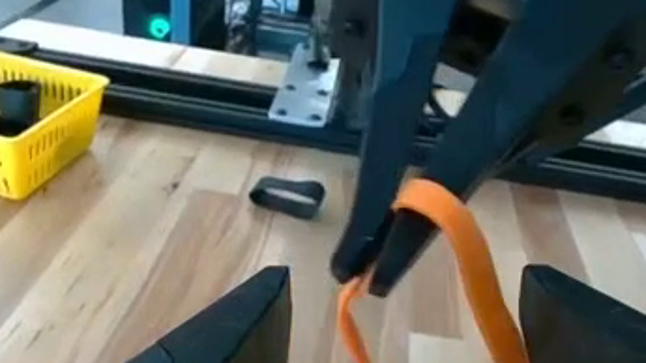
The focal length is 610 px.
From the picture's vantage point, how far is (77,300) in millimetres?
355

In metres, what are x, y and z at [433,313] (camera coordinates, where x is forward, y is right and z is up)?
(0.377, 0.070, -0.083)

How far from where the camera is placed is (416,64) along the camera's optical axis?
4.84 inches

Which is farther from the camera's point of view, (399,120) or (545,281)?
(399,120)

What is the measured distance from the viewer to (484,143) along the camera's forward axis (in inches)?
4.63

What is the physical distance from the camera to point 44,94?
1.591 ft

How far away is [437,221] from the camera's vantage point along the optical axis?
10.8 centimetres

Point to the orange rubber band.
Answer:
[452, 339]

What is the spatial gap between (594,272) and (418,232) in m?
0.370

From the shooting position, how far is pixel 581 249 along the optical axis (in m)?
0.452

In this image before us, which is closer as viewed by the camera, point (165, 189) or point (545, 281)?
point (545, 281)

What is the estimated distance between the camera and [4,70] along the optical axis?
1.612 feet

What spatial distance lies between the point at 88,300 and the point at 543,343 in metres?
0.316

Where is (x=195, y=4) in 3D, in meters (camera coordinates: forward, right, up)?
(1.612, -0.331, 0.462)

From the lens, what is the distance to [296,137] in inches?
21.02

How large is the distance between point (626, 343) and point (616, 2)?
74 mm

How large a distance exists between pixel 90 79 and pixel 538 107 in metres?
0.420
